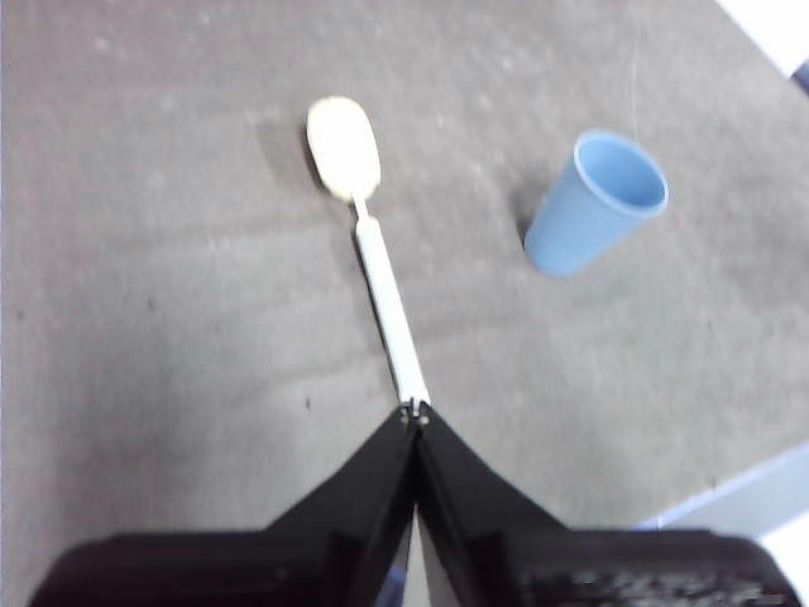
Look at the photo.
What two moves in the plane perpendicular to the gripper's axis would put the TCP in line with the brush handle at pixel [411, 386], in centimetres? Move the gripper 0.2 cm to the left and 12.3 cm down.
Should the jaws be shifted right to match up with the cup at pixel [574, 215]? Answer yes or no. Yes.
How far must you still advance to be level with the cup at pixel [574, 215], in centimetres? Looks like 33.3 cm.
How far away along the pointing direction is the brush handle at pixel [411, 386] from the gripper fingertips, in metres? About 0.243 m, forward only.
